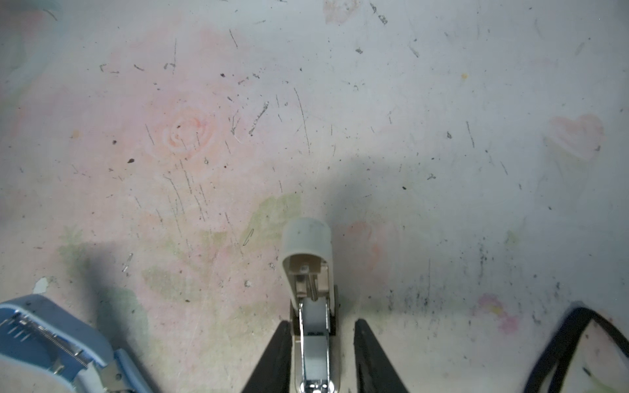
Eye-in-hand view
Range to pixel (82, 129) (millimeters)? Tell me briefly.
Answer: In camera coordinates, pixel (82, 129) has a depth of 172 millimeters.
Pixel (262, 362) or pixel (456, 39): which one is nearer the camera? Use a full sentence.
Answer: Looking at pixel (262, 362) and pixel (456, 39), what sits nearer the lens is pixel (262, 362).
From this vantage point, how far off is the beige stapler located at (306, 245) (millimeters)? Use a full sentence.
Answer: The beige stapler located at (306, 245) has a depth from the camera of 83 millimeters.
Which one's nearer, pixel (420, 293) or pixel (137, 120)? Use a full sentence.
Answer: Comparing pixel (420, 293) with pixel (137, 120), the nearer to the camera is pixel (420, 293).
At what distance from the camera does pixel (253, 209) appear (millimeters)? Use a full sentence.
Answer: In this image, the depth of pixel (253, 209) is roughly 157 millimeters.
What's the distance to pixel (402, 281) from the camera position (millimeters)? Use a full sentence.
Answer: The distance from the camera to pixel (402, 281) comes out to 145 millimeters.
